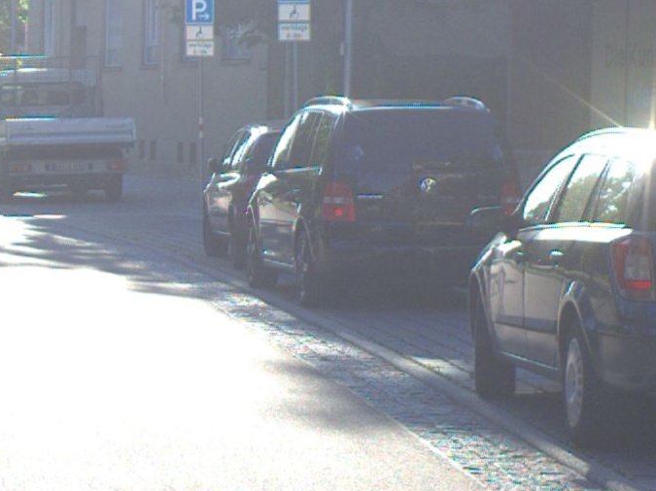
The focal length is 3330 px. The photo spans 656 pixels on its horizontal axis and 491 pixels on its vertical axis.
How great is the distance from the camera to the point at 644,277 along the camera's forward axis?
49.9 ft

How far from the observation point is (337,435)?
1639 cm

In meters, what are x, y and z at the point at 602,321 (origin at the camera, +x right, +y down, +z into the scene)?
(1.31, 0.36, 16.11)

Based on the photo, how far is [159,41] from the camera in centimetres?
7255

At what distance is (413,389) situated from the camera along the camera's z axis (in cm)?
1937

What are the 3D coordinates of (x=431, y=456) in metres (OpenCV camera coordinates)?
(0.48, 0.98, 15.59)

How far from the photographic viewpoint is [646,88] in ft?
167

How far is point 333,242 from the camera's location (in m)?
26.3

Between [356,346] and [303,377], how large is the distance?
299 centimetres

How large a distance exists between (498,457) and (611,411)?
0.59m

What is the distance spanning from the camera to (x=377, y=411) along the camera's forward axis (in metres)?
17.7

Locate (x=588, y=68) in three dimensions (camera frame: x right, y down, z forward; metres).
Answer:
(4.05, -2.75, 52.35)

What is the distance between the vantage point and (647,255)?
50.1 feet

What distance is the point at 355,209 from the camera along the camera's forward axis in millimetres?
25612
